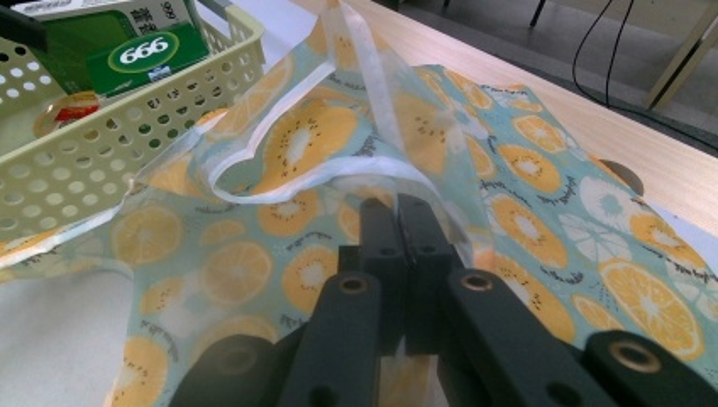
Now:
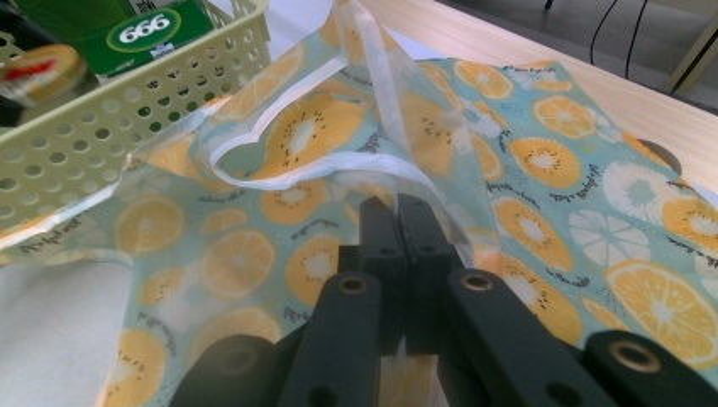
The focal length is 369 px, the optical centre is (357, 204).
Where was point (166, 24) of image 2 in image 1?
[165, 47]
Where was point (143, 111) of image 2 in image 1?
[143, 128]
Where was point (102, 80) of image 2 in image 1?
[101, 99]
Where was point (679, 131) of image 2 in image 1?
[643, 153]
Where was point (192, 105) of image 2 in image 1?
[189, 123]
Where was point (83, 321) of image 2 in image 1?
[83, 329]
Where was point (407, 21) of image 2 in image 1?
[395, 42]
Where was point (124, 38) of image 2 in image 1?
[124, 59]
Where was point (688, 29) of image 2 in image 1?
[664, 49]
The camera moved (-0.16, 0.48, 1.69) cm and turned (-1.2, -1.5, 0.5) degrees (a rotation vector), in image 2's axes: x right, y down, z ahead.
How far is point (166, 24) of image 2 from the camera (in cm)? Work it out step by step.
In image 1: (165, 47)
Lens distortion: small
With the camera's turn undone = (165, 47) rotated by (1.2, 1.5, -0.5) degrees = (174, 42)
Disparity in y = 42 - 24 = 18 px
Pixels from centre = 42 - 204 = -162 px
Depth = (focal length * move down - pixels from centre * move ahead) / disparity = (369 * 0.48 - (-162) * 1.69) / 18 = (177.12 - (-273.78)) / 18 = 450.9 / 18 = 25.0 cm
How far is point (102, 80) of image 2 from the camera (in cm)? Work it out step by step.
In image 1: (101, 99)
Lens distortion: small
With the camera's turn undone = (101, 99) rotated by (1.2, 1.5, -0.5) degrees = (113, 95)
Disparity in y = 95 - 80 = 15 px
Pixels from centre = 95 - 204 = -109 px
Depth = (focal length * move down - pixels from centre * move ahead) / disparity = (369 * 0.48 - (-109) * 1.69) / 15 = (177.12 - (-184.21)) / 15 = 361.33 / 15 = 24.1 cm
